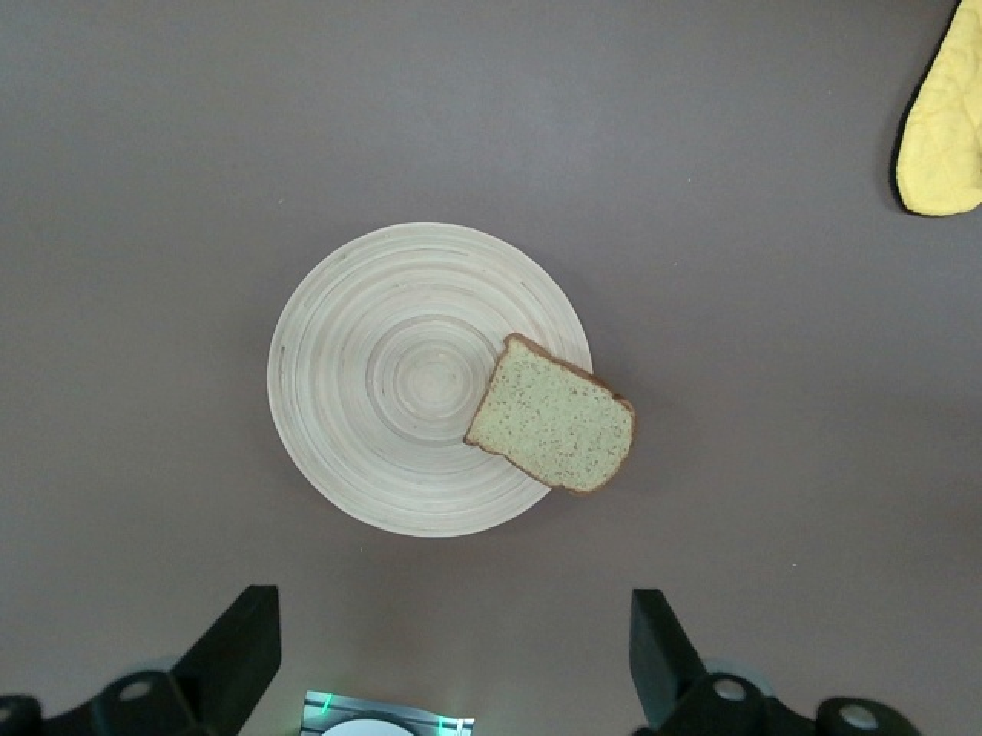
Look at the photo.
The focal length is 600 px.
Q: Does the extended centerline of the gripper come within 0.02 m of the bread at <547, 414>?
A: no
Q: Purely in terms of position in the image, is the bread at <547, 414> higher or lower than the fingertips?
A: higher
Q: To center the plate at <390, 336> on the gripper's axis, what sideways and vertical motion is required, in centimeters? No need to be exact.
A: 9 cm to the left / 6 cm up
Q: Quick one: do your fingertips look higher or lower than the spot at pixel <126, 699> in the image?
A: higher
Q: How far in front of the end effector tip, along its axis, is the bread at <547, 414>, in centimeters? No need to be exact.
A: 38 cm
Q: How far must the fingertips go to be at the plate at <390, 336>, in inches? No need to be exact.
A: 16 in
